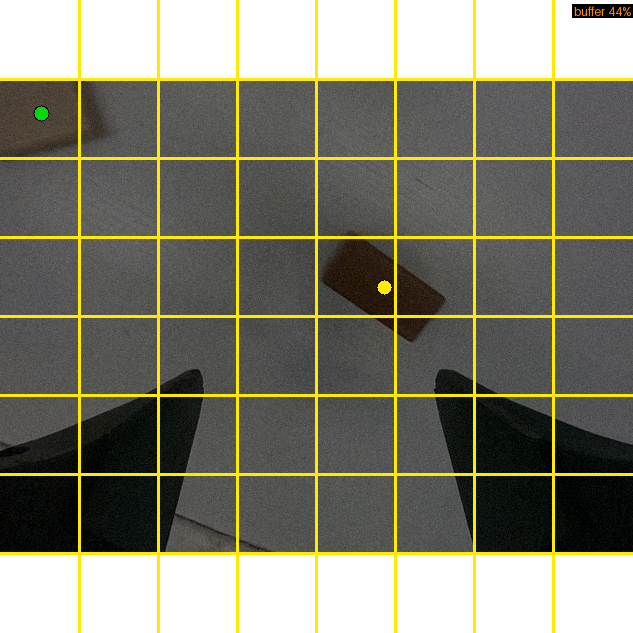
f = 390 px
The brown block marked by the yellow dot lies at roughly 19.2 cm from the camera.
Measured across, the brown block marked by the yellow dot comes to 2.8 cm.
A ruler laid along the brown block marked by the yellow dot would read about 5.9 cm.
